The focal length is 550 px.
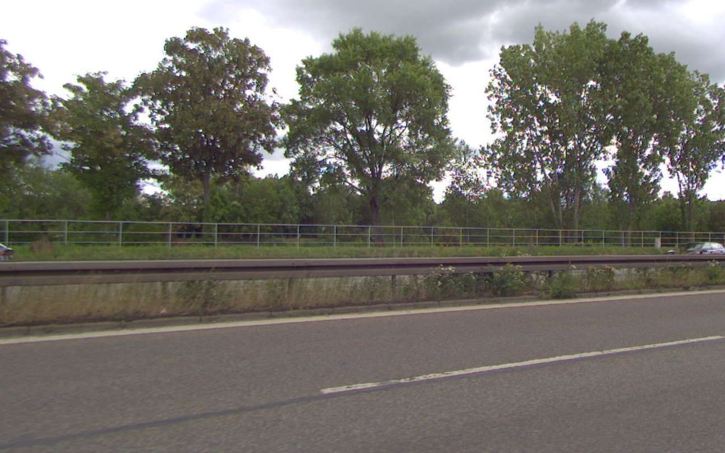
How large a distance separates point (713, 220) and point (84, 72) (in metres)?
54.3

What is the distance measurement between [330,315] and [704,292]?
341 inches

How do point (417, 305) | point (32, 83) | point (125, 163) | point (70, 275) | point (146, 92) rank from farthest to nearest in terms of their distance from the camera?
point (146, 92)
point (125, 163)
point (32, 83)
point (417, 305)
point (70, 275)

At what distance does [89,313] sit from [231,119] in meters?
21.9

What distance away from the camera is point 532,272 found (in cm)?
1209

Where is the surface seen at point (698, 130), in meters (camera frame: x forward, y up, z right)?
(49.58, 8.81, 31.98)

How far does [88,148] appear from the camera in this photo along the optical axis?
27472 millimetres

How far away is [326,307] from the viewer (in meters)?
8.89

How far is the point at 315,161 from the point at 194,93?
883cm

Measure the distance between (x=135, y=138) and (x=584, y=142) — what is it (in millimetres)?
31571

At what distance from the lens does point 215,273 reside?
28.7 ft

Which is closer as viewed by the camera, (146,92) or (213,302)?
(213,302)

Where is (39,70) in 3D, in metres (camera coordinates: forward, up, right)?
(29.42, 7.57, -16.11)

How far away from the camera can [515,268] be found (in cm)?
1112

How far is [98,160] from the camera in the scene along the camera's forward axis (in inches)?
1180

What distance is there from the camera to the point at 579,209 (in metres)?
45.4

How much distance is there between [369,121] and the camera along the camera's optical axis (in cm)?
3562

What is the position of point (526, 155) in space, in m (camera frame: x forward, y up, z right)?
(47.75, 6.05, 14.63)

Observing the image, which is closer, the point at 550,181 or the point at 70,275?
the point at 70,275

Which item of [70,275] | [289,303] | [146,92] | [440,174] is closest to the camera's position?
[70,275]

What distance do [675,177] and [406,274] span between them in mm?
47918

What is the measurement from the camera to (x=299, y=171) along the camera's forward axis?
35.4 meters

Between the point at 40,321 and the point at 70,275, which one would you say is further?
the point at 70,275
